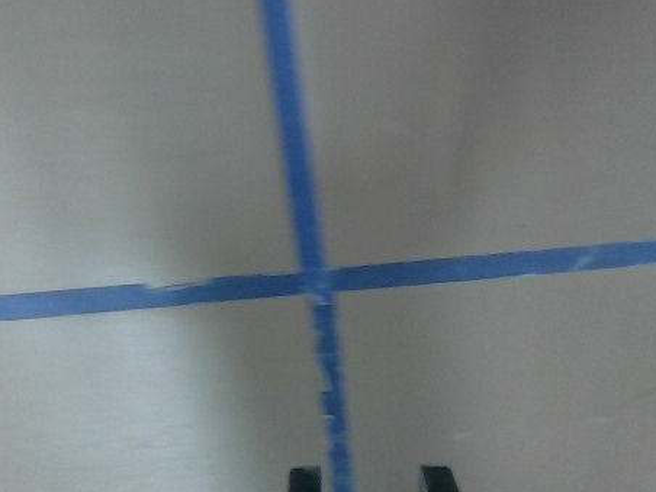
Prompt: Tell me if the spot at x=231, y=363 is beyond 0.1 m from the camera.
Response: yes

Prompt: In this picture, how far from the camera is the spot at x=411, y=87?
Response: 0.224 m

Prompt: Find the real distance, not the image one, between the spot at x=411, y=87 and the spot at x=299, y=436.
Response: 0.136 m

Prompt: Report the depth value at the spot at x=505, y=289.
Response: 0.247 m

